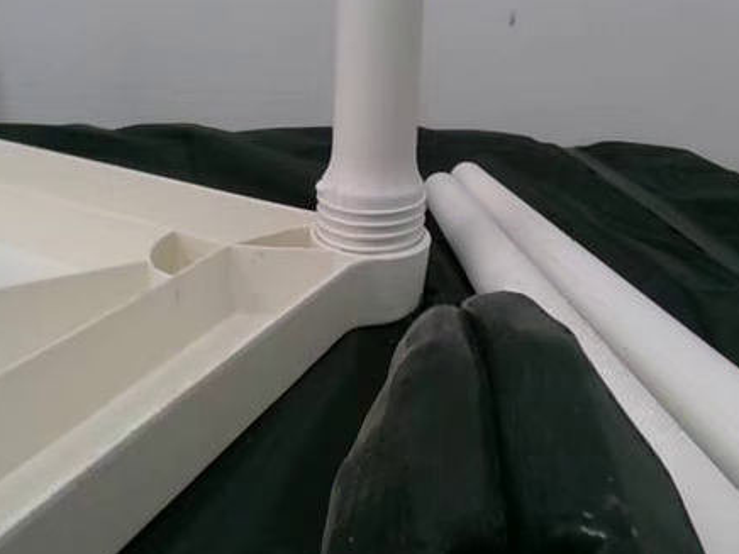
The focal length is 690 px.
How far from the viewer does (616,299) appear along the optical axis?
26.7 cm

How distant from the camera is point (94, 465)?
17.6cm

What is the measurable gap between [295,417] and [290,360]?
0.021 meters

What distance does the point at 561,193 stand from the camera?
0.483 m

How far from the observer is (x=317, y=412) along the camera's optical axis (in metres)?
0.250

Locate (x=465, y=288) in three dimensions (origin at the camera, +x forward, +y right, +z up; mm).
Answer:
(336, 48, -5)

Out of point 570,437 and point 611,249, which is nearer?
point 570,437

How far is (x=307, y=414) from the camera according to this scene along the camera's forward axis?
9.78 inches

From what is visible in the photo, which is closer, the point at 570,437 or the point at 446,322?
the point at 570,437

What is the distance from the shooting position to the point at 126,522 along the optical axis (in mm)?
189

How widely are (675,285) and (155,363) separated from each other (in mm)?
259

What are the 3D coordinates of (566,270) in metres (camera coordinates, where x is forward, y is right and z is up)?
(0.293, 0.086, 0.003)

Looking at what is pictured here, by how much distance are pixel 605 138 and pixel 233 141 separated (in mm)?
328

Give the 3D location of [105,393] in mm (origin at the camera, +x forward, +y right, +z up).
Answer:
(234, -87, -39)

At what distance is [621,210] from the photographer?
1.498 feet

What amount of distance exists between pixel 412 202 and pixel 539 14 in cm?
35.8

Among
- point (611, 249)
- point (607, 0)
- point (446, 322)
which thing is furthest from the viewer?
point (607, 0)

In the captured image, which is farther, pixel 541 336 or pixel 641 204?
pixel 641 204

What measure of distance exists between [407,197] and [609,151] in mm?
364

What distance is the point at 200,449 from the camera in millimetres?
213

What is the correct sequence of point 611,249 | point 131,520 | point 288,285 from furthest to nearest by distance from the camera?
point 611,249 → point 288,285 → point 131,520

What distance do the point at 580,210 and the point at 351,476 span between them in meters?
0.416

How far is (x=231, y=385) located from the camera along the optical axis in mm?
219
